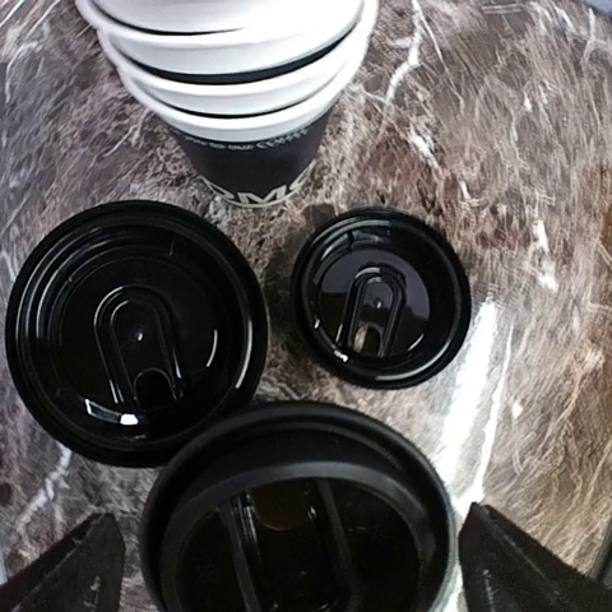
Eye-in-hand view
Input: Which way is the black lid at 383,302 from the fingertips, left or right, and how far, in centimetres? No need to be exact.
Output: Right 5 cm.
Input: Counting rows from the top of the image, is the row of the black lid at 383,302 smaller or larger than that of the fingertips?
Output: Smaller.
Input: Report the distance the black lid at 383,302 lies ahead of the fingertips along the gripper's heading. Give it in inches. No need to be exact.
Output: About 5 in.
